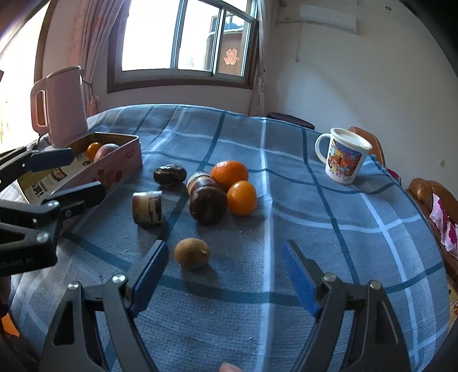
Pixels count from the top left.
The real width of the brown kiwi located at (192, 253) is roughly 2.9 cm.
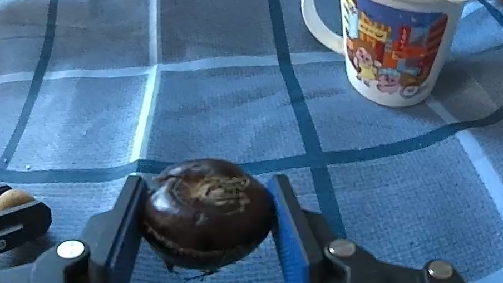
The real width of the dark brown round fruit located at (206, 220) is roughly 4.1 cm.
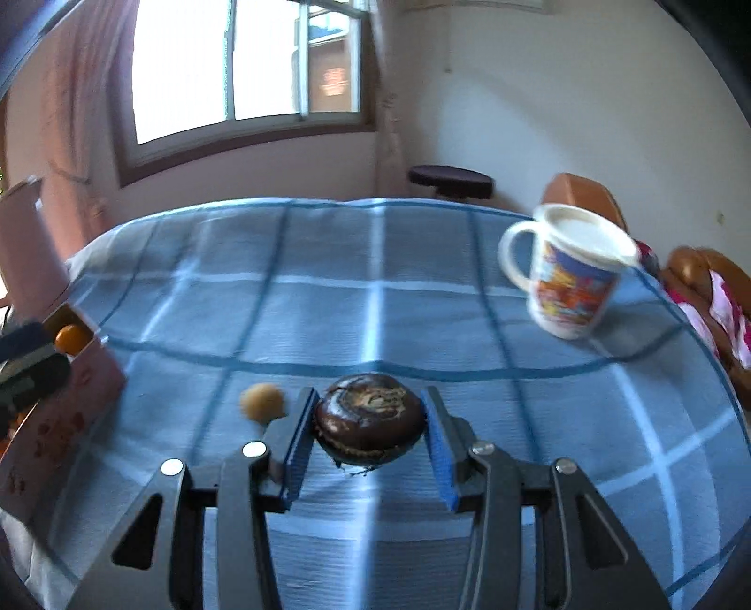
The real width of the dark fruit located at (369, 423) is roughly 3.9 cm.
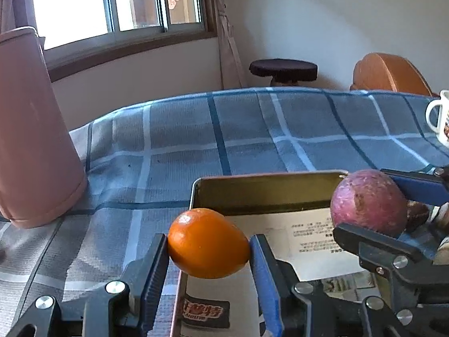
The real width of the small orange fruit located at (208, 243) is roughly 3.8 cm.
